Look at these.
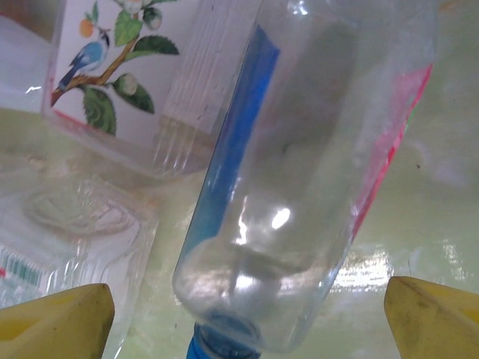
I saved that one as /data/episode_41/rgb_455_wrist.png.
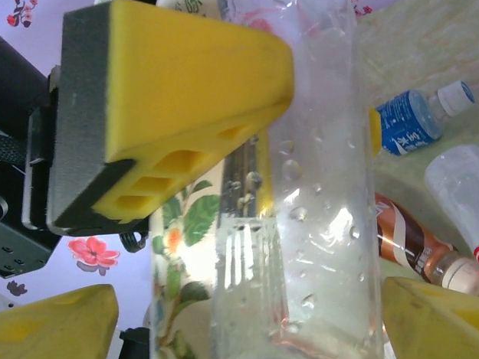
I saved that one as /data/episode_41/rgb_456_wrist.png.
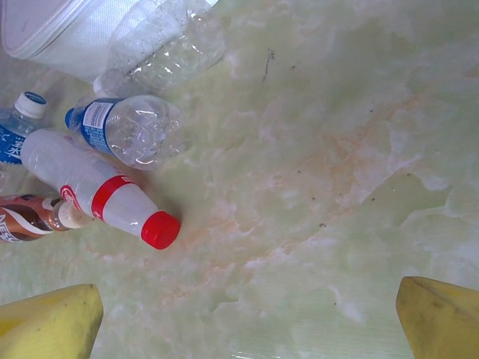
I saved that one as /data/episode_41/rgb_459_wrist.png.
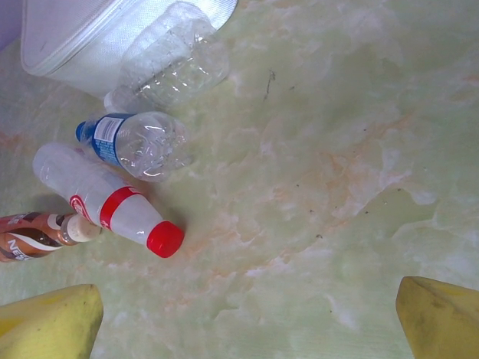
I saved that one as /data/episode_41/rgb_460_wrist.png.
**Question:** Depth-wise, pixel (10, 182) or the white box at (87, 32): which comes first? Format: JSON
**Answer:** {"estimate": "white box at (87, 32)"}

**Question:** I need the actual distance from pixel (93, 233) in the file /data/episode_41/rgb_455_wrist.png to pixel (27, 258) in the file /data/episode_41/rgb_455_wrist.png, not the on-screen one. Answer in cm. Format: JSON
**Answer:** {"estimate_cm": 2.6}

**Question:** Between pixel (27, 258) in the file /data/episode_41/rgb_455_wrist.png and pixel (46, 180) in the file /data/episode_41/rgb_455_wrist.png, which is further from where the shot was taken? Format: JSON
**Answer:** {"estimate": "pixel (46, 180) in the file /data/episode_41/rgb_455_wrist.png"}

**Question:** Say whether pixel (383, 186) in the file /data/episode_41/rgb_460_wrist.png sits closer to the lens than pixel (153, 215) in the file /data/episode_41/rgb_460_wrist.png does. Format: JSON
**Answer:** {"estimate": true}

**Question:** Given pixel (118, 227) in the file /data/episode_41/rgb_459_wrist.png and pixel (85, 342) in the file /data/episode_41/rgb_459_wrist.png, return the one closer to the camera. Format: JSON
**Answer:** {"estimate": "pixel (85, 342) in the file /data/episode_41/rgb_459_wrist.png"}

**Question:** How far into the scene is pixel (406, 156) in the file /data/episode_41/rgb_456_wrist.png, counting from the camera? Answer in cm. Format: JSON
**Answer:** {"estimate_cm": 35.6}

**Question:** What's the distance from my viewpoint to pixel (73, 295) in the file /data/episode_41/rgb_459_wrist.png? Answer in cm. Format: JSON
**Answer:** {"estimate_cm": 8.2}

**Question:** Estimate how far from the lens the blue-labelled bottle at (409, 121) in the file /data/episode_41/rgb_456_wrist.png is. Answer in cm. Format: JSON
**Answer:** {"estimate_cm": 30.7}

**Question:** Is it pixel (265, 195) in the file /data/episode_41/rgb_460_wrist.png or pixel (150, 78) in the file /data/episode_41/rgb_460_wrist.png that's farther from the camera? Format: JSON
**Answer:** {"estimate": "pixel (150, 78) in the file /data/episode_41/rgb_460_wrist.png"}

